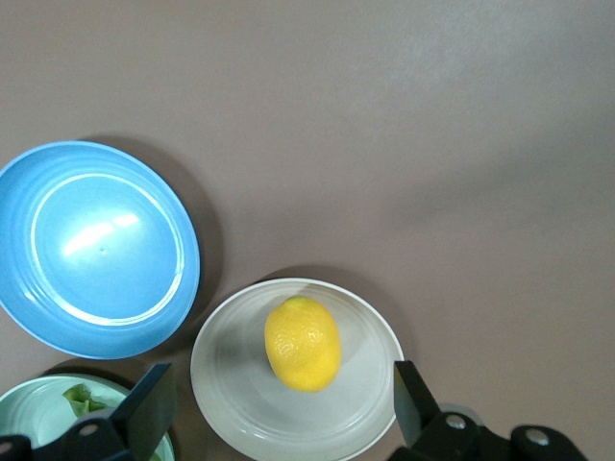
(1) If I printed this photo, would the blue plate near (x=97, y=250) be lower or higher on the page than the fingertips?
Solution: Higher.
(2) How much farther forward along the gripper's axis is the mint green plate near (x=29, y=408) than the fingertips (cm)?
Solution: About 19.6cm.
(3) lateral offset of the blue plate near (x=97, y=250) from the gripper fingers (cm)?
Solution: Left 18.6cm.
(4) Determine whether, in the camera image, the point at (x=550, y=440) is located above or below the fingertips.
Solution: Below.
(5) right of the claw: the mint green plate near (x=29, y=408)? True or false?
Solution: False.
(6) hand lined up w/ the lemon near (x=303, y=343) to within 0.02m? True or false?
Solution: False.
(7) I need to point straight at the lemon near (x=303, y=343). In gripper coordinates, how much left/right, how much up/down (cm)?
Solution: Right 0.7cm, then down 4.8cm.
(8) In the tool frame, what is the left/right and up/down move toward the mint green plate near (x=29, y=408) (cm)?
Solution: Left 27.1cm, then down 14.2cm.
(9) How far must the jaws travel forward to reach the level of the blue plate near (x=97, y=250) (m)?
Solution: About 0.187m.
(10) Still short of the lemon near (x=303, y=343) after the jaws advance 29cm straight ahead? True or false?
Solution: False.
